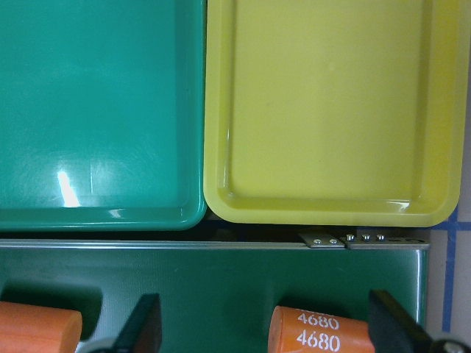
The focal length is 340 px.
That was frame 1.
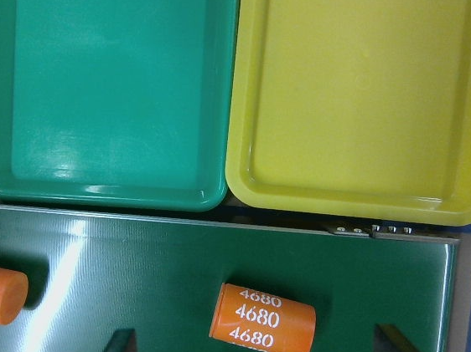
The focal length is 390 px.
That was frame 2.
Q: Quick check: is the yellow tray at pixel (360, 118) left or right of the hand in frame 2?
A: Right
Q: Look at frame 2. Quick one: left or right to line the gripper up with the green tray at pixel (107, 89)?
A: Left
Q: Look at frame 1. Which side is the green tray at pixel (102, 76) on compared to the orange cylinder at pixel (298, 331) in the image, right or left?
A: Left
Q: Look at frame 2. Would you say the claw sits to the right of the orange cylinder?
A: No
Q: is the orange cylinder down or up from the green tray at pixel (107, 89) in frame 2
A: Down
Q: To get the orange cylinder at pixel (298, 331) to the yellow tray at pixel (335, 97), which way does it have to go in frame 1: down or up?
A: Up
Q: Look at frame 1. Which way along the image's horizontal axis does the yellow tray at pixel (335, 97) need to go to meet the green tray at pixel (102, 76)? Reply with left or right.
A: Left
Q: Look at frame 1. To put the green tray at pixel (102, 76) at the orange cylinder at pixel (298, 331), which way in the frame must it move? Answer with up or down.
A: Down
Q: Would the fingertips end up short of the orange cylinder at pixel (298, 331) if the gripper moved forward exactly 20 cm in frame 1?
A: No
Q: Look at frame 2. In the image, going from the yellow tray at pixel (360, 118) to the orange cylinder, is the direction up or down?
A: Down
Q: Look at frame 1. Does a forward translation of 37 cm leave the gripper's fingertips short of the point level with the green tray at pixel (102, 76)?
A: No
